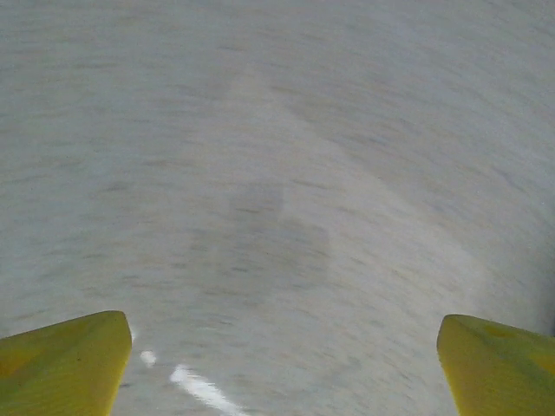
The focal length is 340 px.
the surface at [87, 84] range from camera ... 198 mm.
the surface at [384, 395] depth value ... 211 mm.
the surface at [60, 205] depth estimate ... 198 mm.
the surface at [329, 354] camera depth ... 209 mm.
